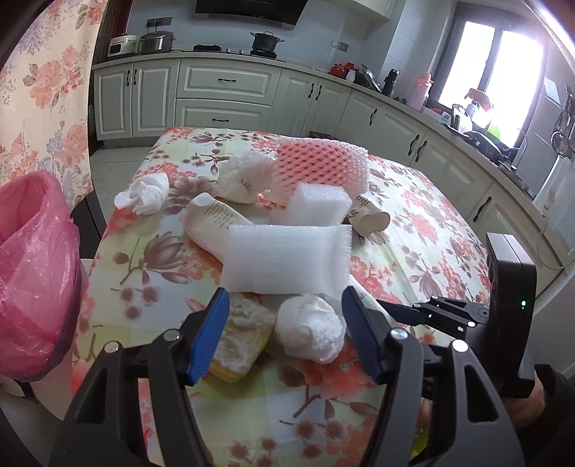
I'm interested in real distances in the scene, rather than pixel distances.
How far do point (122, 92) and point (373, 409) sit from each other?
203.4 cm

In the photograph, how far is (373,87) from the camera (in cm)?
125.9

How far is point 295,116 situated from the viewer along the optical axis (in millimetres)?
1578

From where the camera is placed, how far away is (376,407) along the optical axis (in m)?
0.146

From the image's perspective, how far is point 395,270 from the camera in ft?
0.903

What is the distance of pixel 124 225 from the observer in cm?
21.4

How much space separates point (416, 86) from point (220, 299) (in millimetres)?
2004

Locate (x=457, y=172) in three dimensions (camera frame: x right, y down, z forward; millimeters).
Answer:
(743, -278, 721)

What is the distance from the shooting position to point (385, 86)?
1129mm

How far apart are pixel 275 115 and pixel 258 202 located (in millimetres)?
1541

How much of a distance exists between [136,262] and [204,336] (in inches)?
6.62

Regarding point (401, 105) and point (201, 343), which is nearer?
point (201, 343)

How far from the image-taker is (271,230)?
0.162 metres

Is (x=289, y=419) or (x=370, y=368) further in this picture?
(x=289, y=419)

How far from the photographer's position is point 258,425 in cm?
12.3

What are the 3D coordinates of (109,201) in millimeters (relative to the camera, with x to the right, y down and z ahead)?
(-1051, -212, 998)

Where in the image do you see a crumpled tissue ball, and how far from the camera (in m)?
[311,330], 0.120 m

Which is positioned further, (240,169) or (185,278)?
(240,169)
